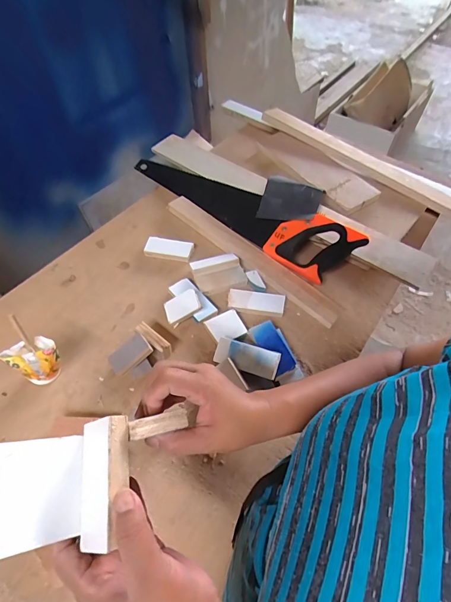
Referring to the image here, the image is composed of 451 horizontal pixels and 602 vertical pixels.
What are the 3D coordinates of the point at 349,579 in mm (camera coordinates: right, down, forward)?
(70, 158, 194)

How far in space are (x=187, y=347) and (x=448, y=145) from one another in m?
2.652

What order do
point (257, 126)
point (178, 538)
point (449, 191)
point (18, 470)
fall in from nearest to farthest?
point (18, 470) → point (178, 538) → point (449, 191) → point (257, 126)

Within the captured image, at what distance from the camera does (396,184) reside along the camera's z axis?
720 mm

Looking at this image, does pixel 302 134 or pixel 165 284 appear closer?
pixel 165 284

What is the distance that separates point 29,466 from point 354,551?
0.230 m

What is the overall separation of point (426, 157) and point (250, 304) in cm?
236.8

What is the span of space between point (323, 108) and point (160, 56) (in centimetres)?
179.6

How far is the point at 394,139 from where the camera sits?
2052mm

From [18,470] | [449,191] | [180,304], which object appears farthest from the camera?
[449,191]

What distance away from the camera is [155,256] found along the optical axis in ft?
2.078

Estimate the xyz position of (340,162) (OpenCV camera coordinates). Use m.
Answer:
(0.252, -0.304, 0.752)

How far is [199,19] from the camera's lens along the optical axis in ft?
3.338

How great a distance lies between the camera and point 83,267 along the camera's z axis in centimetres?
61.3

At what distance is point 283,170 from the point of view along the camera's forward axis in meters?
0.773

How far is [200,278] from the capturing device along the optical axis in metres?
0.591

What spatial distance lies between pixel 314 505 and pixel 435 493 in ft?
0.300

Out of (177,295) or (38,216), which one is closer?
(177,295)

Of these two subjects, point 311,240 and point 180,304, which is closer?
point 180,304

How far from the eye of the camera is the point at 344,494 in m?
0.235

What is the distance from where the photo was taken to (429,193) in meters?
0.718

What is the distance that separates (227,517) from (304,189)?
54.6 centimetres

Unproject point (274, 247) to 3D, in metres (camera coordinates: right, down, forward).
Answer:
(0.088, -0.097, 0.615)
